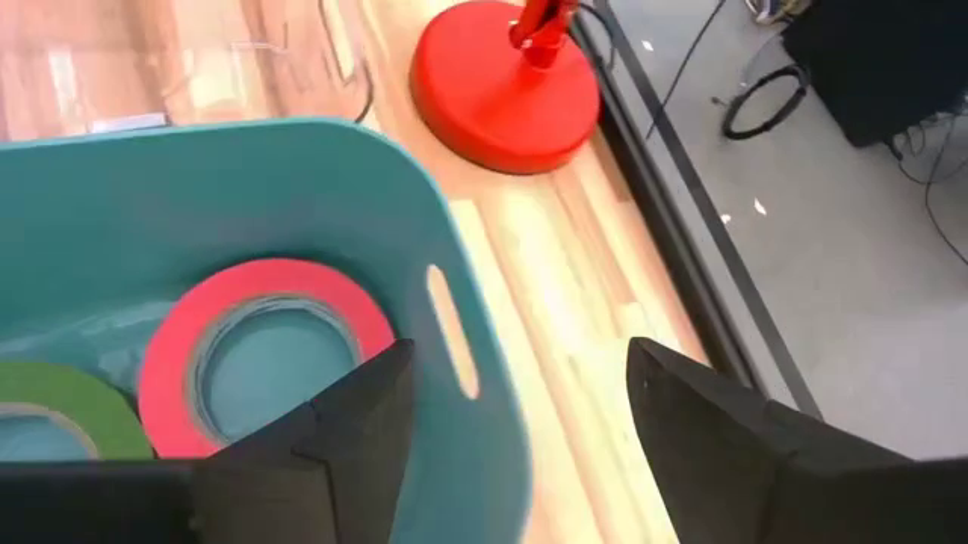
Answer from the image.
1. Which way is the green tape roll at (49, 390) from the hand, and how far along each of the hand's axes, in centimeters?
left 19.7 cm; down 6.4 cm; forward 8.2 cm
